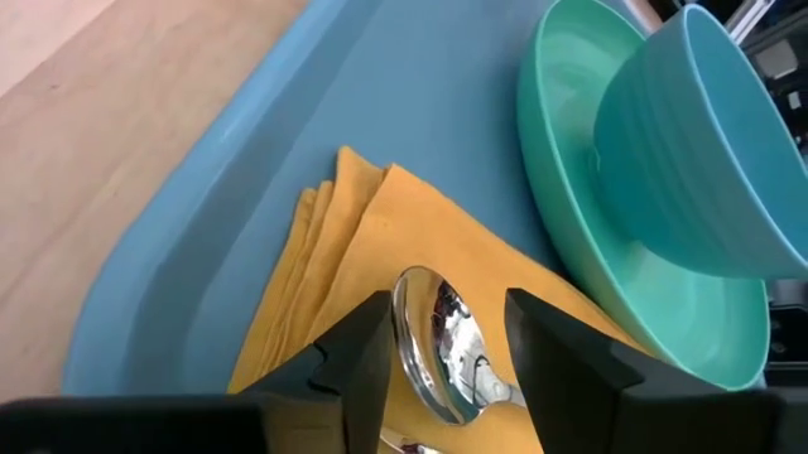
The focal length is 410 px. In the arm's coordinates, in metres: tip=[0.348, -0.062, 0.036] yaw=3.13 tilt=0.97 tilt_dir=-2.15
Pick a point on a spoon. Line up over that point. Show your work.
Spoon: pixel (445, 347)
Spot straight below the gripper: (426, 308)
Offset right in the image ≈ 0.006 m
Offset up in the image ≈ -0.010 m
Image right, in the arm's axes = (cos(yaw), sin(yaw)) = (cos(3.13), sin(3.13)) = (-1.000, 0.012)
Image up, in the arm's axes = (-sin(yaw), cos(yaw)) = (-0.012, -1.000)
Move = offset right × image right + offset up × image up = 0.006 × (-1.000, 0.012) + (-0.010) × (-0.012, -1.000) = (-0.006, 0.010) m
New position = tip + move = (0.348, -0.062) + (-0.006, 0.010) = (0.342, -0.052) m
Distance to move = √((-0.006)² + 0.010²) = 0.012 m
Already lined up (within 0.02 m)? 0.012 < 0.02, so yes
